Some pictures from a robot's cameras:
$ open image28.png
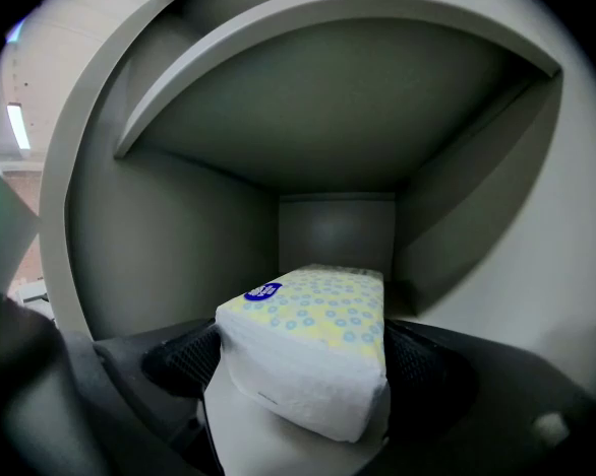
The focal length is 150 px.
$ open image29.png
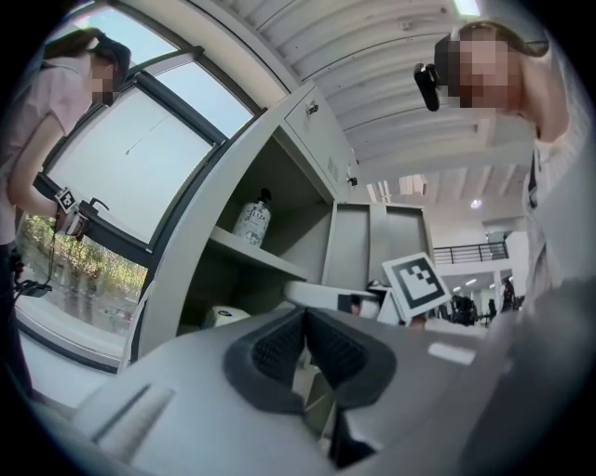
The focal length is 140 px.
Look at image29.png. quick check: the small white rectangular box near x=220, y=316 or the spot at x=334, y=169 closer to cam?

The small white rectangular box near x=220, y=316

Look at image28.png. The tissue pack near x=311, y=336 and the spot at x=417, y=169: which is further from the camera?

The spot at x=417, y=169

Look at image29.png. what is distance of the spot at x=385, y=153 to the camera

~134.4 centimetres

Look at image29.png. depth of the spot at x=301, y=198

~40.6 centimetres

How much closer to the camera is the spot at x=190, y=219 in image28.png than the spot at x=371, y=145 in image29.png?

114.8 centimetres

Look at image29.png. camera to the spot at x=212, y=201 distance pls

~12.1 centimetres

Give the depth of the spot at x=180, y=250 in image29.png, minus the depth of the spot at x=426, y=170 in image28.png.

-5.5 centimetres

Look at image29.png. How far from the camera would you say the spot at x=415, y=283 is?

~12.2 centimetres

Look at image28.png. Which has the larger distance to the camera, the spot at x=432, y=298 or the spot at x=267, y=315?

The spot at x=432, y=298

